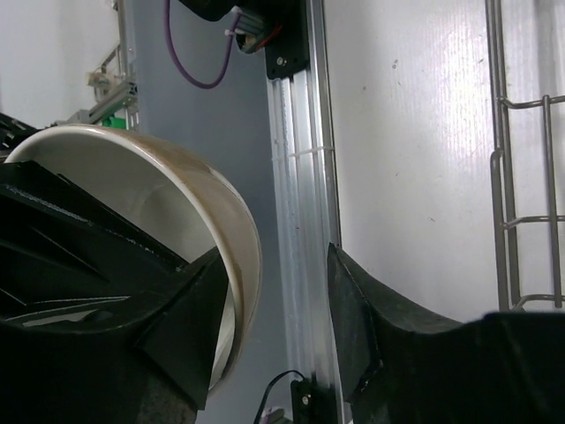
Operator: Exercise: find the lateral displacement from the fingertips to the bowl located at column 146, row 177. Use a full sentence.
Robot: Centering the tool tip on the bowl located at column 146, row 177 calls for a sideways translation of 56 millimetres left.
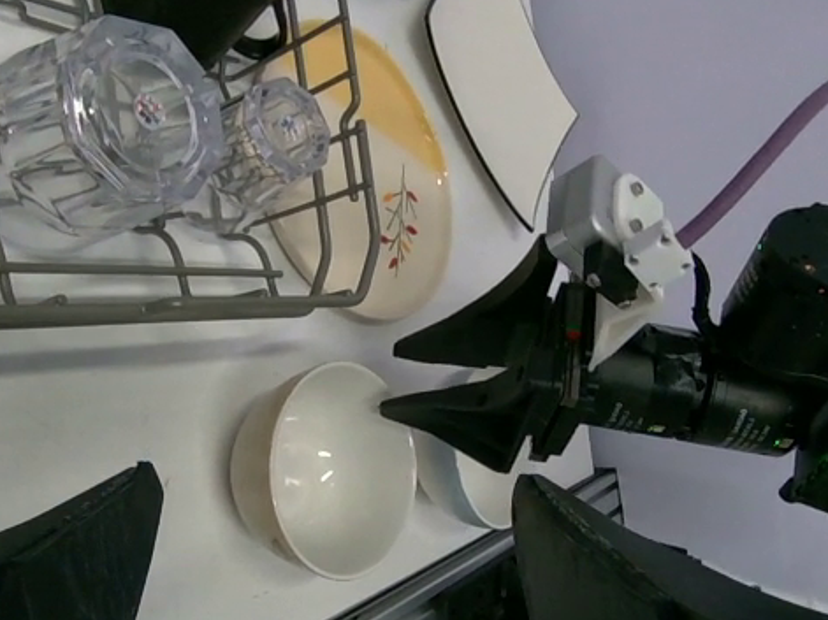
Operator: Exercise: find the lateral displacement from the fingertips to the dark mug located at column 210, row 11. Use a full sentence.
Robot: Centering the tool tip on the dark mug located at column 210, row 11 calls for a sideways translation of 69 millimetres left.
